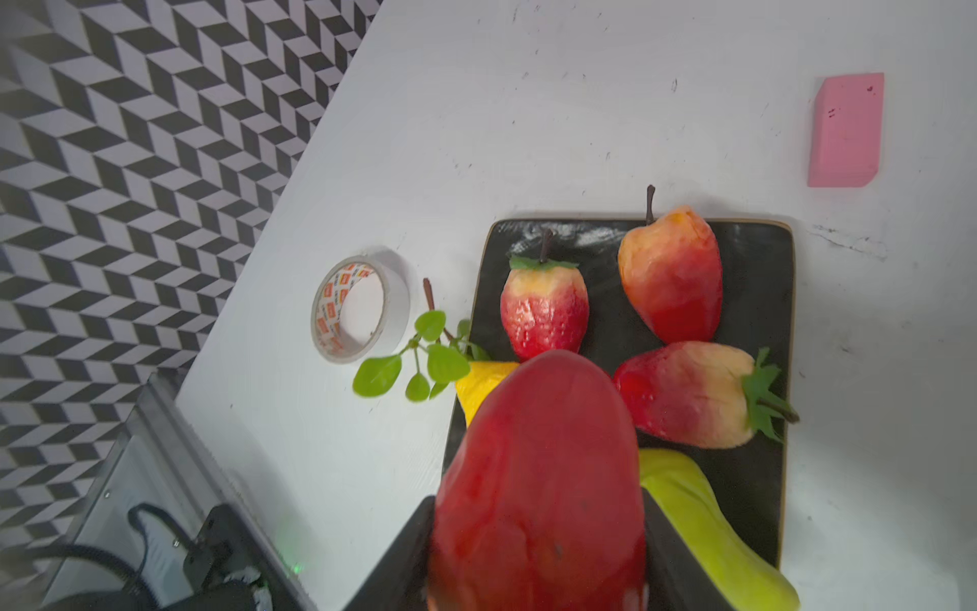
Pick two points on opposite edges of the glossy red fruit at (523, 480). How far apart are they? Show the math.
Real size ≈ 4.6 cm
Edge pixels: (442, 480), (637, 480)
Size in pixels = 637 - 442 = 195 px
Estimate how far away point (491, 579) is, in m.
0.065
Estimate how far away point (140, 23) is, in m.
0.322
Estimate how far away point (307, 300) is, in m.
0.356
